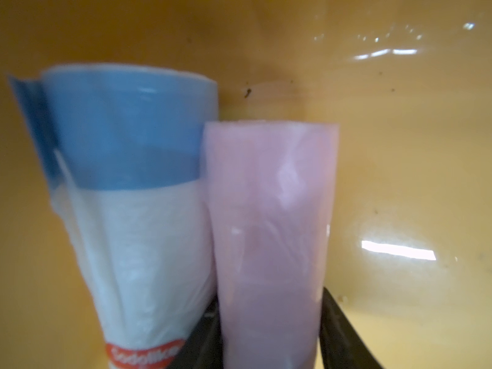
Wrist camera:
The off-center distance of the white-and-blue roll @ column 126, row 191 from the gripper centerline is 4 cm left.
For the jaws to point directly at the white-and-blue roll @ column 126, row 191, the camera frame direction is up.
